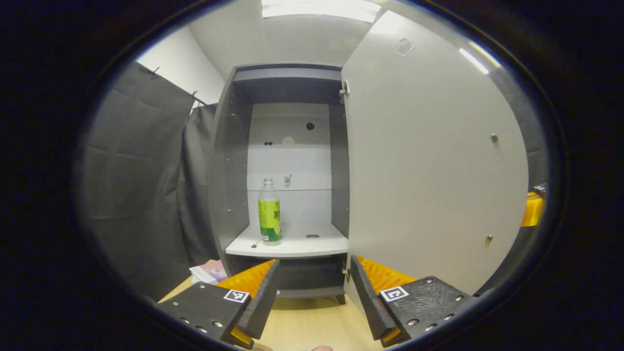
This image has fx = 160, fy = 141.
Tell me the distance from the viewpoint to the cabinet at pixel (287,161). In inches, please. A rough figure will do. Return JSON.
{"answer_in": 27}

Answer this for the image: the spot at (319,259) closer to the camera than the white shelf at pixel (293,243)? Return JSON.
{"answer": false}

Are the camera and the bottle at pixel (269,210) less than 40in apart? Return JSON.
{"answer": true}

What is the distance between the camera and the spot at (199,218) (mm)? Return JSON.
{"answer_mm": 883}

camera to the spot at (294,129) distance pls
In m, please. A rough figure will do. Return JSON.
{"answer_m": 0.68}

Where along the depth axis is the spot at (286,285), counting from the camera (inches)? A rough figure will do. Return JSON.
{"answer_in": 18}

